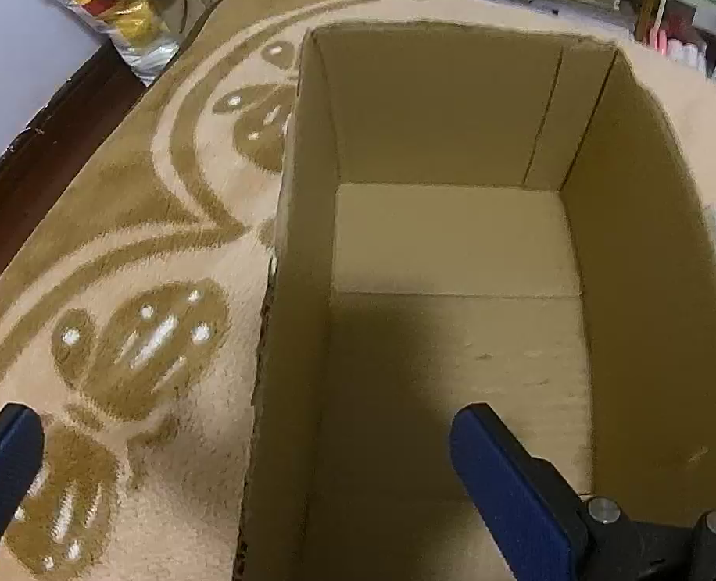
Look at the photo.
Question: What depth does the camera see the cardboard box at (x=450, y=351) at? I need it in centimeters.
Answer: ~23.4cm.

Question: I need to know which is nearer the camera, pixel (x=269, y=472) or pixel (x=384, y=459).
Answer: Pixel (x=269, y=472).

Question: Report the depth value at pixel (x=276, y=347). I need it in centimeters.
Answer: ~13.4cm.

